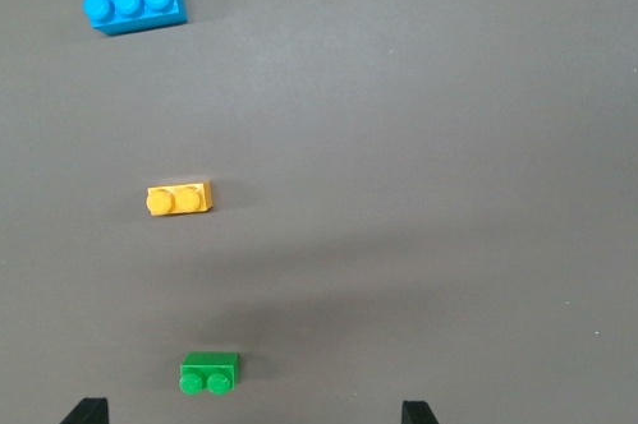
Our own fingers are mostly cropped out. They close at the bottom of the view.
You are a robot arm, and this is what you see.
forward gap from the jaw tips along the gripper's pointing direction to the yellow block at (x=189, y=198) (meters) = 0.379
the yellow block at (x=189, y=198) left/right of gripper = left
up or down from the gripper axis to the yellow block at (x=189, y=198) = up
